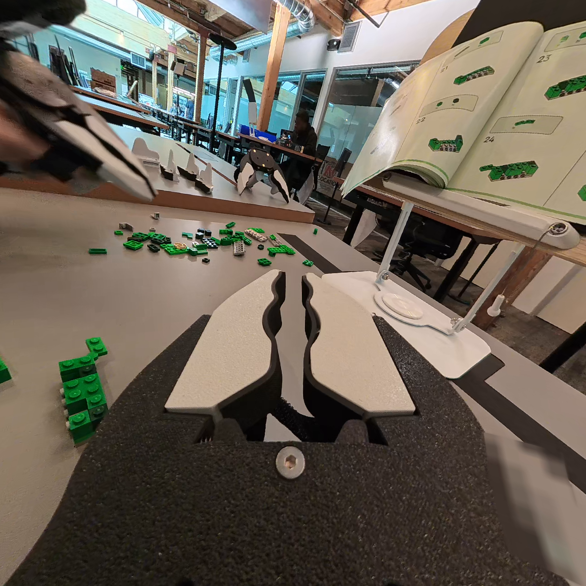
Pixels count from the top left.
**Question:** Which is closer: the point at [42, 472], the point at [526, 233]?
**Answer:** The point at [42, 472].

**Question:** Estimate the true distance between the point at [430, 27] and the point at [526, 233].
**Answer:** 512.2 centimetres.

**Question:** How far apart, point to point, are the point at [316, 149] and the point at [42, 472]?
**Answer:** 403.2 centimetres.

